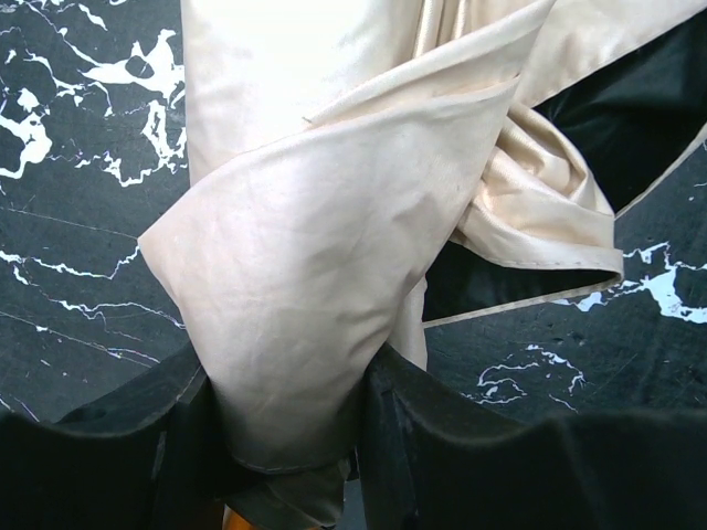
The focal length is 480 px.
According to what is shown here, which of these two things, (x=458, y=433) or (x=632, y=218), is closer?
(x=458, y=433)

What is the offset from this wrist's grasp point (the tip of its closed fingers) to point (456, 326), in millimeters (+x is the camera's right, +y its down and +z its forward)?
(51, 0, 6)

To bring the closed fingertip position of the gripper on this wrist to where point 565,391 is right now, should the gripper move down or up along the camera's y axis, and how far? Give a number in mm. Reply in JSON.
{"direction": "down", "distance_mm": 20}

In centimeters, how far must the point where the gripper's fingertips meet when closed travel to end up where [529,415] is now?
8.0

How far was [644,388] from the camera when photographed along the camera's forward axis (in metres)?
0.154

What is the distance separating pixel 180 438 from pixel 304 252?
38mm

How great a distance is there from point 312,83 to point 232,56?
0.017 metres

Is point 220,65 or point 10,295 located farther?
point 10,295

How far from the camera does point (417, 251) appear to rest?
0.102 meters

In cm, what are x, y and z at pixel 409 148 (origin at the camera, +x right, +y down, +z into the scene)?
(1.0, -2.2, 9.2)

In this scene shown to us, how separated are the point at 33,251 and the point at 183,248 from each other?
0.099m

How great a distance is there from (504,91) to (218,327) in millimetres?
74

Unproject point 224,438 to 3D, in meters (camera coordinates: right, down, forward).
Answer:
(-0.028, 0.037, 0.100)

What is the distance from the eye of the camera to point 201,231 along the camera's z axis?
0.301 ft

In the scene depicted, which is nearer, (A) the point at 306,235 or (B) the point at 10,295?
(A) the point at 306,235

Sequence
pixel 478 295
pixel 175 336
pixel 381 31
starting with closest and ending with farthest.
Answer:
pixel 381 31 < pixel 478 295 < pixel 175 336

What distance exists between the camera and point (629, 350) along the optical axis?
0.153 m

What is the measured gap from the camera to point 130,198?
5.99 inches

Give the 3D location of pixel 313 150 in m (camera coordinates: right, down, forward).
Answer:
(-0.007, -0.020, 0.085)

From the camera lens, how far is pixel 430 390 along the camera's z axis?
0.092 meters

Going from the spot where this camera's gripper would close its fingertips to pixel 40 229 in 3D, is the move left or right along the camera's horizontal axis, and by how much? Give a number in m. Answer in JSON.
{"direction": "left", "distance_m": 0.090}

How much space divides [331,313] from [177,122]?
95 mm

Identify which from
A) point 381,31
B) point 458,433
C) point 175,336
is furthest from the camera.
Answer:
point 175,336

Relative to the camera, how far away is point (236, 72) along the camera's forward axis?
0.290 ft

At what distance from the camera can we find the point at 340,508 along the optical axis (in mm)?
113

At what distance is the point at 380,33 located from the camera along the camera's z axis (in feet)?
0.285

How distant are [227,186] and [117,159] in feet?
0.281
